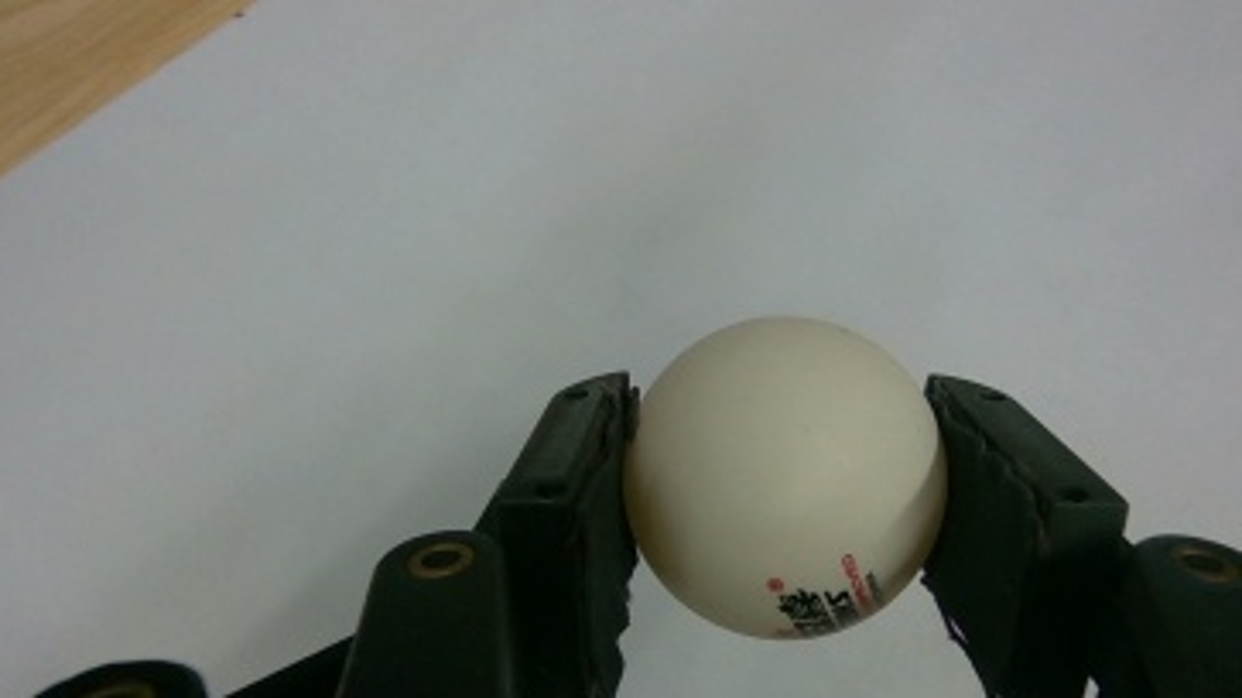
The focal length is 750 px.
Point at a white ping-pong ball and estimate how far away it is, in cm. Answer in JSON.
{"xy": [785, 453], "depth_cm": 8.1}
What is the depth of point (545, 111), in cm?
24.9
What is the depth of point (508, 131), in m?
0.25
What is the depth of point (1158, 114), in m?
0.26
